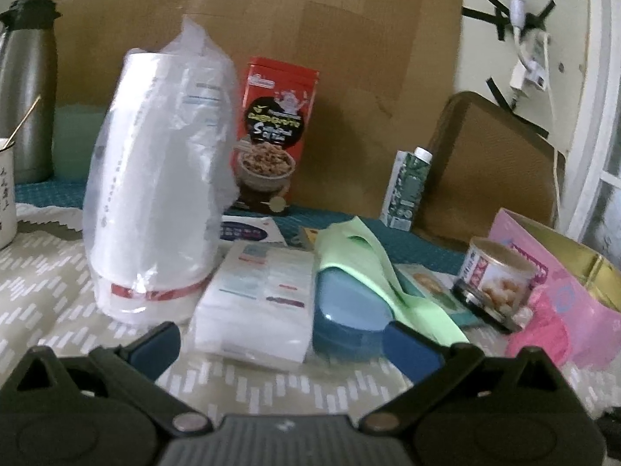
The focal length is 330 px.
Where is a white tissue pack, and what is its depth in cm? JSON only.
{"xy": [260, 298], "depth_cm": 18.1}
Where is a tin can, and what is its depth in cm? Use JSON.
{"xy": [496, 281], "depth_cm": 27.5}
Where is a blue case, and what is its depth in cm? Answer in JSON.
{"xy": [347, 316], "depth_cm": 18.3}
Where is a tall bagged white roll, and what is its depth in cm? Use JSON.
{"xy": [156, 194], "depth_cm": 15.4}
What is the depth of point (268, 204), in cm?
40.6
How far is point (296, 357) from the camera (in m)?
0.165
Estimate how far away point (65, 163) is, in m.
0.373
